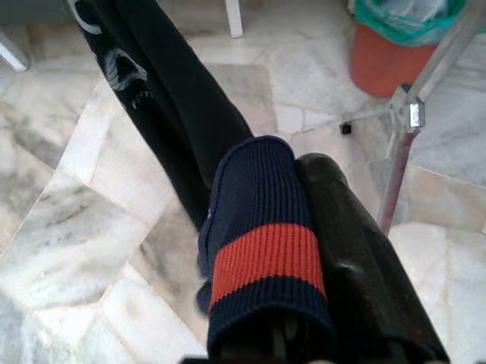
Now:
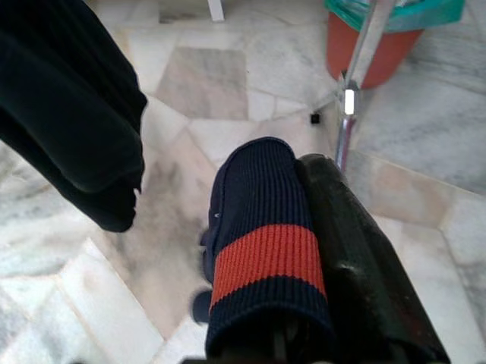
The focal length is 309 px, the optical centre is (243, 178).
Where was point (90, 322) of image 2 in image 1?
[138, 350]
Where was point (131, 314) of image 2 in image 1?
[180, 339]
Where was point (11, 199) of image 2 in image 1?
[41, 227]
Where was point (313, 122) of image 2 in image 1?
[344, 133]
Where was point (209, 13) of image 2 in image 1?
[228, 28]
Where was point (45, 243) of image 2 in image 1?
[81, 270]
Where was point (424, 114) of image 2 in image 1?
[452, 119]
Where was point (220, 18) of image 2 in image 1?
[239, 33]
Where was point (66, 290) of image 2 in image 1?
[109, 319]
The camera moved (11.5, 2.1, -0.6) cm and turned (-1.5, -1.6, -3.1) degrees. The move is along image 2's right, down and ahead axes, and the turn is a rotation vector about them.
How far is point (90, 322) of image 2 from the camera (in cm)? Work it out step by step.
Same point in image 1: (138, 350)
Lens distortion: small
Without the rotation = (138, 350) rotated by (1.5, 1.6, 3.1) degrees = (140, 332)
Shift in x = 140 - 90 = 50 px
Pixels from centre = 140 - 243 = -103 px
Depth = (focal length × move right - pixels from centre × move ahead) / shift = (309 × 11.5 - (-103) × (-0.6)) / 50 = (3553.5 - 61.8) / 50 = 3491.7 / 50 = 69.8 cm
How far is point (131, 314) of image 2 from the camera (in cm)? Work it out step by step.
Same point in image 1: (180, 339)
Lens distortion: small
Without the rotation = (180, 339) rotated by (1.5, 1.6, 3.1) degrees = (181, 325)
Shift in x = 181 - 131 = 50 px
Pixels from centre = 181 - 243 = -62 px
Depth = (focal length × move right - pixels from centre × move ahead) / shift = (309 × 11.5 - (-62) × (-0.6)) / 50 = (3553.5 - 37.2) / 50 = 3516.3 / 50 = 70.3 cm
